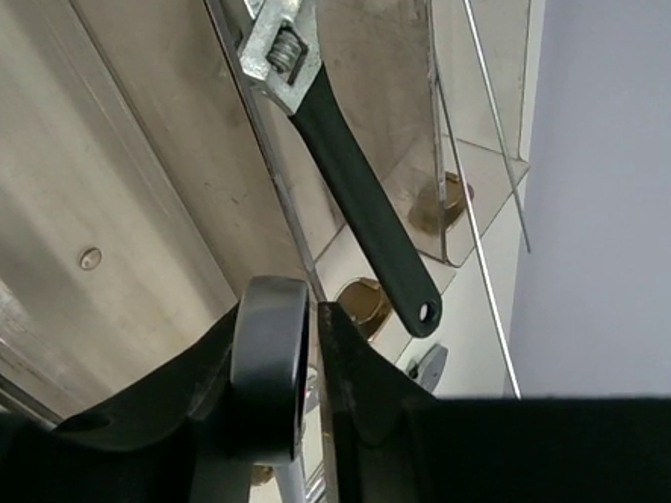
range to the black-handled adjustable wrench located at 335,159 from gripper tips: 8.4 cm
